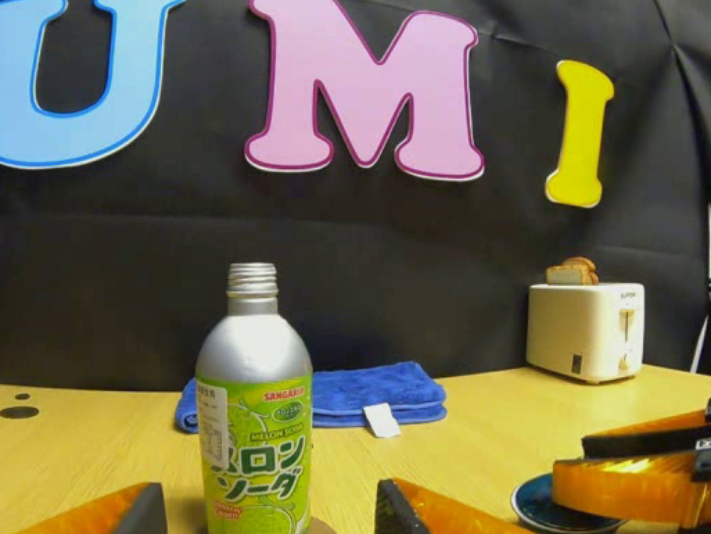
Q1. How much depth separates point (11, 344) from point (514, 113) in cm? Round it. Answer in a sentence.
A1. Depth difference is 19 centimetres.

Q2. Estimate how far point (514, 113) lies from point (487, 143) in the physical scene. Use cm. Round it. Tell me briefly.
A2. roughly 9 centimetres

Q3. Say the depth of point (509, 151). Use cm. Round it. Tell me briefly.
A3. About 63 centimetres.

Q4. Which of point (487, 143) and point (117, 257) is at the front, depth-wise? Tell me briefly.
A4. Point (117, 257), I think.

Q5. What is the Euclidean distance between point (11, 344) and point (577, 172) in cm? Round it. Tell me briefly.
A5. Roughly 89 centimetres in a straight line.

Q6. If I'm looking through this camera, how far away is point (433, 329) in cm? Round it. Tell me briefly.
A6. 60 centimetres.

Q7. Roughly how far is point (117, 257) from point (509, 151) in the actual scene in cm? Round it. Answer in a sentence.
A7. They're about 58 centimetres apart.

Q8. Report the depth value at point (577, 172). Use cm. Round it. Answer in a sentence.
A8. It's about 66 centimetres away.

